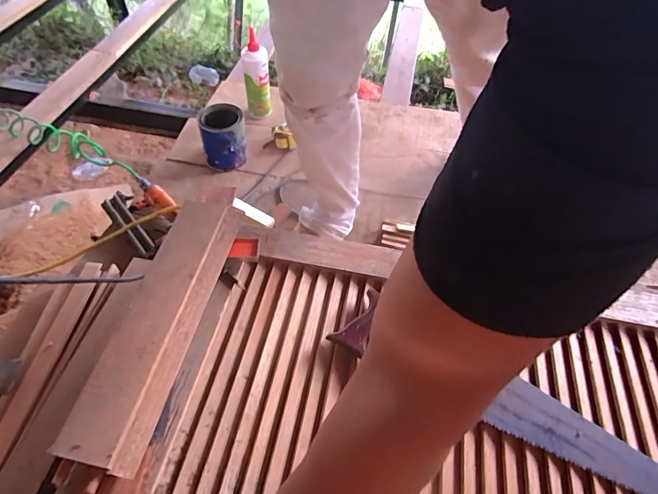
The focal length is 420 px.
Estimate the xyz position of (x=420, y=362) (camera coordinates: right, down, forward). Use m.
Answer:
(0.048, 0.060, 0.219)

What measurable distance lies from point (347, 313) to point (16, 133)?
3.482 ft

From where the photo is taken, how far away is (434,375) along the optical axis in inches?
8.54

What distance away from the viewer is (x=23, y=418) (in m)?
0.622

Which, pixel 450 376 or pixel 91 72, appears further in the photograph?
pixel 91 72

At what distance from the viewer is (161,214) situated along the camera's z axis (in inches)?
35.57

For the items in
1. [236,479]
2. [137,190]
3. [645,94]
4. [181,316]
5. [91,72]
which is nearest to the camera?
[645,94]

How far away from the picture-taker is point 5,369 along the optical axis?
25.87 inches

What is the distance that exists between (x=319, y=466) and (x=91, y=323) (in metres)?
0.598

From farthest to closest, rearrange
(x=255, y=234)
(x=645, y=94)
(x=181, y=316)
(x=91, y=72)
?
(x=91, y=72) → (x=255, y=234) → (x=181, y=316) → (x=645, y=94)

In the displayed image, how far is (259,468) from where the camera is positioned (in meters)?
0.507

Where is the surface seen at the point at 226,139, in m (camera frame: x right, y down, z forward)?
(-0.243, -0.255, 0.974)

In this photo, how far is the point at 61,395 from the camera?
63.2 centimetres

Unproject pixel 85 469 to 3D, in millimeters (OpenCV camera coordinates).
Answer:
(-278, 254, 473)

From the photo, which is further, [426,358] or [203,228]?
[203,228]

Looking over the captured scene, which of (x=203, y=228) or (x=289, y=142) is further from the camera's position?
(x=289, y=142)

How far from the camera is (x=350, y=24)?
510 millimetres

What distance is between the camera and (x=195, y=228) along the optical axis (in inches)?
25.11

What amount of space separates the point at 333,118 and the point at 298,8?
180 mm

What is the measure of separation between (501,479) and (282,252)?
43.1cm

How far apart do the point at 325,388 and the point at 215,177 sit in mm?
649

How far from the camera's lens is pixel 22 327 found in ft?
2.427

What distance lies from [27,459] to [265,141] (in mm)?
830
